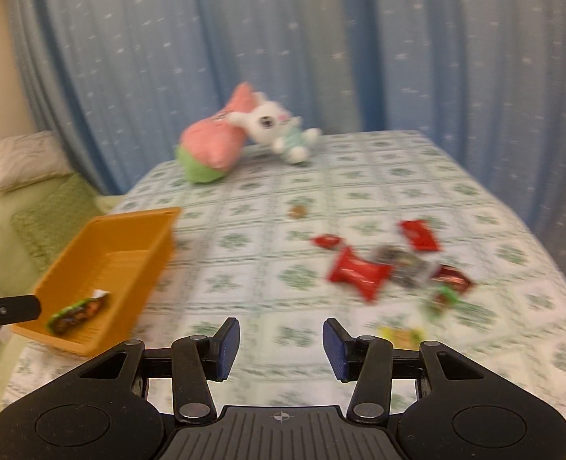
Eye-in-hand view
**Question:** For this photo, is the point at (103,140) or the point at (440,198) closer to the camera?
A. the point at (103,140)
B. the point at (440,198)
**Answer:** B. the point at (440,198)

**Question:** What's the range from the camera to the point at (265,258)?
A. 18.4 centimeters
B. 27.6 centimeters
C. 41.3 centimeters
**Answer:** C. 41.3 centimeters

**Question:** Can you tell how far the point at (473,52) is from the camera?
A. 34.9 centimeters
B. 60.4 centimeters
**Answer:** B. 60.4 centimeters

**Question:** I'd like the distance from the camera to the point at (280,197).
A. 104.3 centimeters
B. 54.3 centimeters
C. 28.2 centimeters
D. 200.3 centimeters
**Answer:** B. 54.3 centimeters

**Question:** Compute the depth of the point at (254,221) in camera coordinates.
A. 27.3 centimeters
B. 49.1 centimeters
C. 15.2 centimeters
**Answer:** B. 49.1 centimeters

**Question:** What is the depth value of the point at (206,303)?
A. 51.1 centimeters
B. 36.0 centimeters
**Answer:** B. 36.0 centimeters

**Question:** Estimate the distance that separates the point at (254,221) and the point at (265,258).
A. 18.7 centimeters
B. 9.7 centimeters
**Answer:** B. 9.7 centimeters

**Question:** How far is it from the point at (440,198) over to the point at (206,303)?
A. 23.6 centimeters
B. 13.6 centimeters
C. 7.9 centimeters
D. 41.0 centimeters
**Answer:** D. 41.0 centimeters

